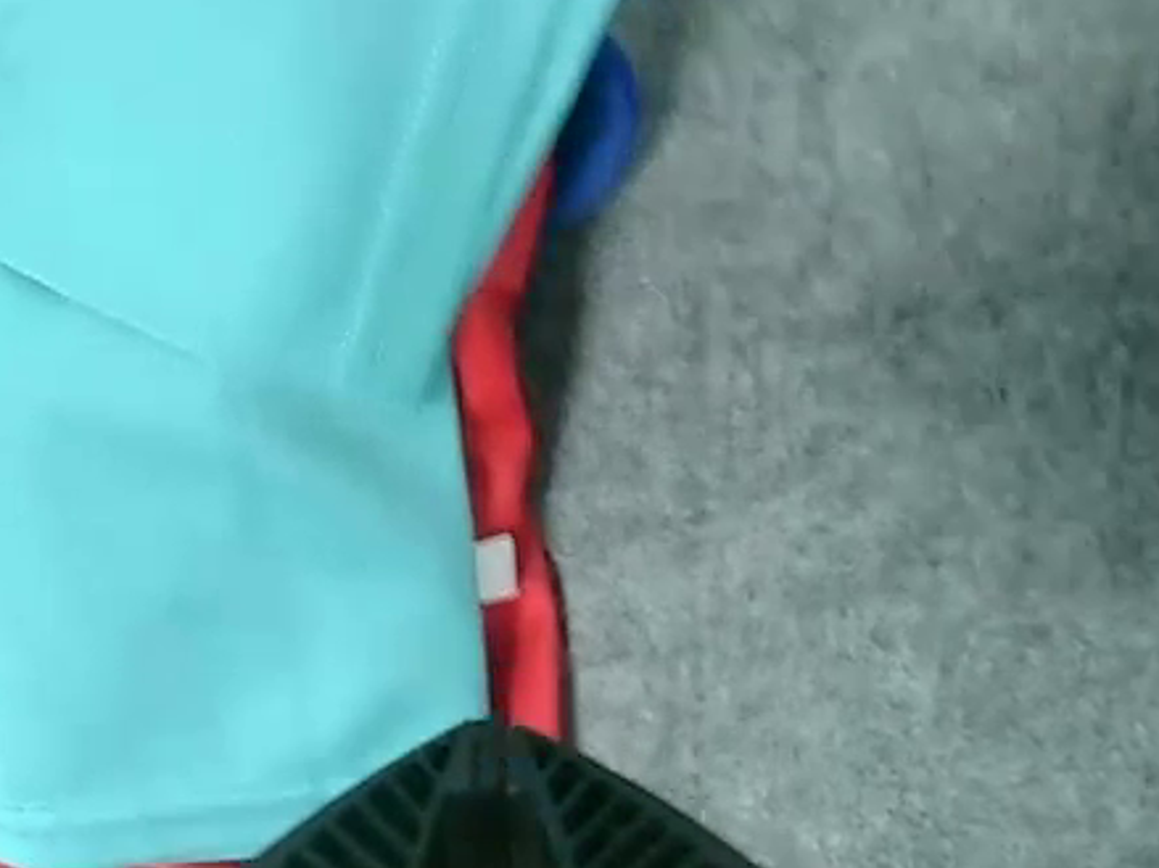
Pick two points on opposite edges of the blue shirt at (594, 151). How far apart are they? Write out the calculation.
Actual size ≈ 3.5 cm
Edge pixels: (561, 227), (633, 66)
Apparent size = sqrt((633 - 561)^2 + (227 - 66)^2) = 176 px
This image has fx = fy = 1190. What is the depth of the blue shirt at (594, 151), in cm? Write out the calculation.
Depth = focal length * actual size / apparent size = 1190 * 3.5 / 176 = 23.7 cm
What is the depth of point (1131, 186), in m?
0.235
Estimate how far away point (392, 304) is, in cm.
20.7
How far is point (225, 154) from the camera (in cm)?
20.0
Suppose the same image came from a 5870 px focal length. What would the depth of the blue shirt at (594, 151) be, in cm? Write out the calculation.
Depth = focal length * actual size / apparent size = 5870 * 3.5 / 176 = 116.7 cm
